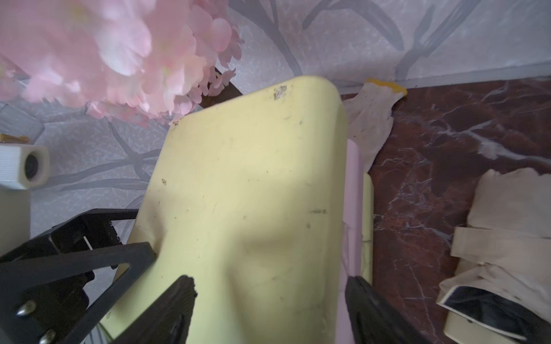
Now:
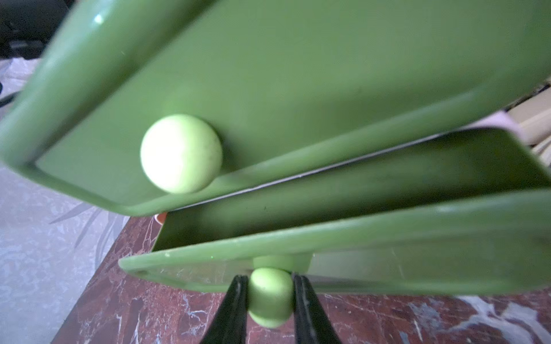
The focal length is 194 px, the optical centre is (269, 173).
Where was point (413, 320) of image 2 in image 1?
out of view
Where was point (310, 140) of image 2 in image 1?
out of view
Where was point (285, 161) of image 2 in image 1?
out of view
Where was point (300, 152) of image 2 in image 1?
out of view
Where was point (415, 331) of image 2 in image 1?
out of view
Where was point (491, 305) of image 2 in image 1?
out of view
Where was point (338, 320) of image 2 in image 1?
out of view
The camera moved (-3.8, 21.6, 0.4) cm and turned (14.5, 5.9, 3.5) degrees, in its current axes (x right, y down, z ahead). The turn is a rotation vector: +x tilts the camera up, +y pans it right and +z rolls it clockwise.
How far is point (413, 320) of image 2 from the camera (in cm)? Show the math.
In image 1: out of view, so can't triangulate
Depth ≈ 14.8 cm
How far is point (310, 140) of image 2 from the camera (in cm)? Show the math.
In image 1: out of view, so can't triangulate
Depth ≈ 6.4 cm
